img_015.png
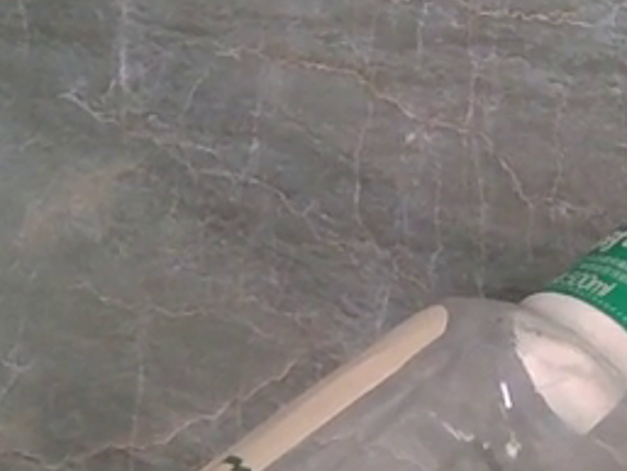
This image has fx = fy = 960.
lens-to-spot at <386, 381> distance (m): 0.145
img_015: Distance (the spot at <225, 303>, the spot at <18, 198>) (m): 0.043
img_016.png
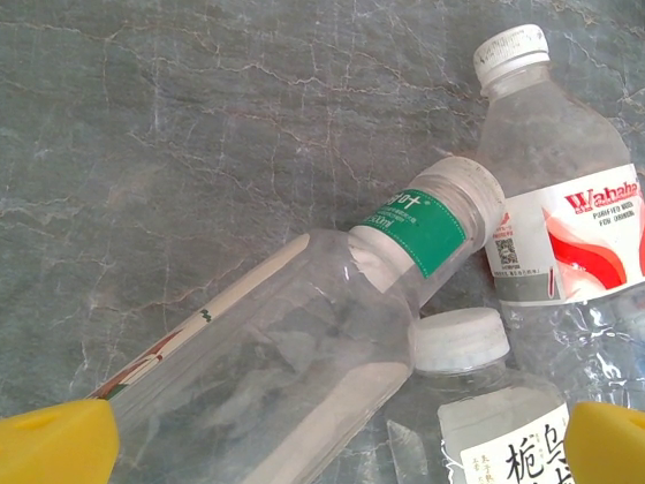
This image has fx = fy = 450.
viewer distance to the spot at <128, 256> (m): 0.176
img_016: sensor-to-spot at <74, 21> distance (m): 0.179
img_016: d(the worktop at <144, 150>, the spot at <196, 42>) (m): 0.052
